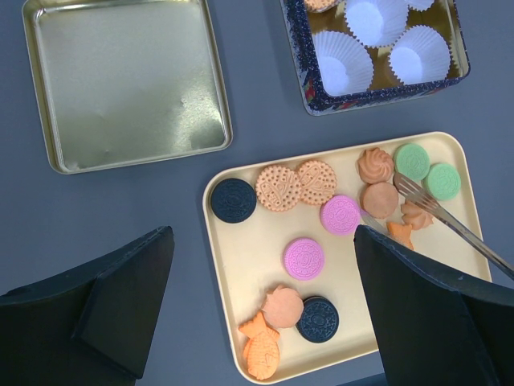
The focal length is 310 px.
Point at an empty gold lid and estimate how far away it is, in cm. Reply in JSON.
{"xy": [128, 80], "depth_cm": 31.7}
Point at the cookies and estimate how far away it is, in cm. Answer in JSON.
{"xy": [303, 259], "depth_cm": 33.0}
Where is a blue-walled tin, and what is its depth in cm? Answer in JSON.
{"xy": [307, 80], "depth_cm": 32.2}
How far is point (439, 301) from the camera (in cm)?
7.6
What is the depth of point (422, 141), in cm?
36.8
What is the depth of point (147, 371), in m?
0.305
